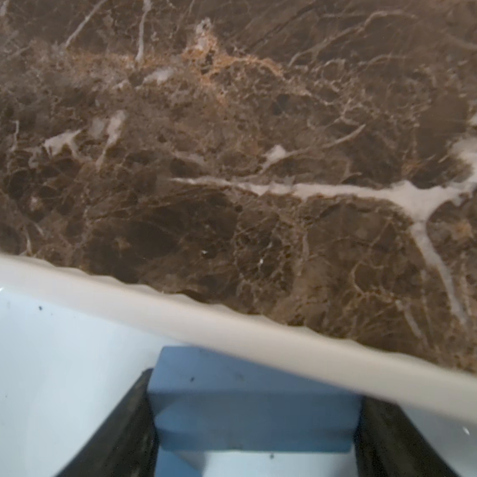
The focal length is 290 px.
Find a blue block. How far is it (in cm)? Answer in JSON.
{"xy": [253, 390], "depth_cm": 7.5}
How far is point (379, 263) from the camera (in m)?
0.110
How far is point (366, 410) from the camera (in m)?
0.077
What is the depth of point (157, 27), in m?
0.139
